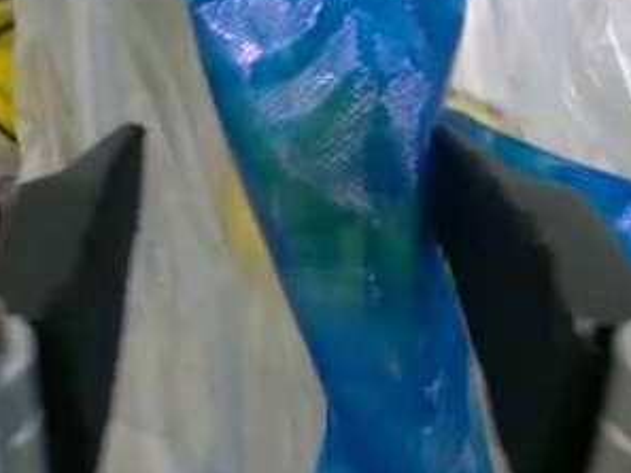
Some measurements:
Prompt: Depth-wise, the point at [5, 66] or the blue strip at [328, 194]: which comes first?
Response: The blue strip at [328, 194]

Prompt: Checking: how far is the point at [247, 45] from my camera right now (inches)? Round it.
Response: 5 inches

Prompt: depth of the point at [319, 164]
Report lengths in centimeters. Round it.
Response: 13 centimeters

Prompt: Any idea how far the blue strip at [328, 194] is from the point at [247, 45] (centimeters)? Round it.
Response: 3 centimeters

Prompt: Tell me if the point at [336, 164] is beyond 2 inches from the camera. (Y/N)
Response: Y

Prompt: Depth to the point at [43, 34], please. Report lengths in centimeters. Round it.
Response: 25 centimeters

